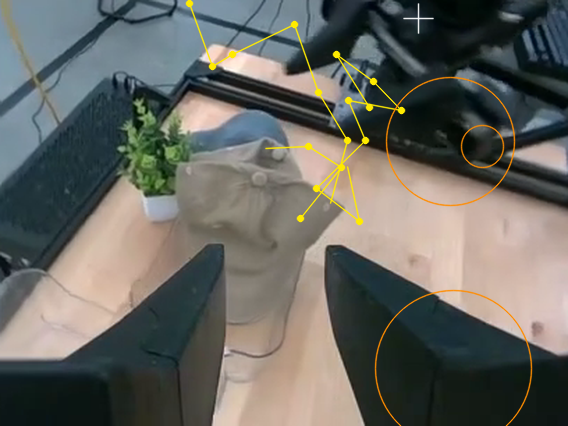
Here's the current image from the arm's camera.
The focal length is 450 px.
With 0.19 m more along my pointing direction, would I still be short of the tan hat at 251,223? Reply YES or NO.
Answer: YES
